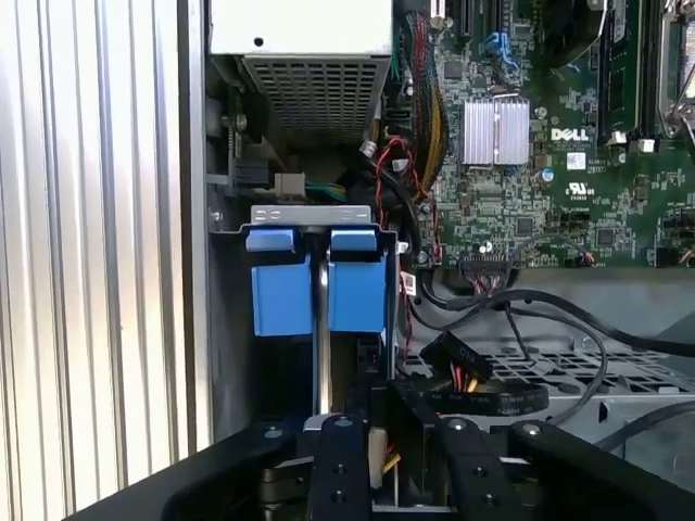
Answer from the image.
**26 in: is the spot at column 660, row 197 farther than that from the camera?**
nope

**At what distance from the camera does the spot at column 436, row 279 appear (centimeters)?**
approx. 30.8 cm

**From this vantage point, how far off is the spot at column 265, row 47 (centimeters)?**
approx. 14.5 cm

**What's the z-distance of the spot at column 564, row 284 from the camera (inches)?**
approx. 12.4 in

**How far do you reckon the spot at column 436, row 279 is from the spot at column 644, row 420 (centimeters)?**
approx. 14.5 cm

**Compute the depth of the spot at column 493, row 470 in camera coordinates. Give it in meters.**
approx. 0.085 m

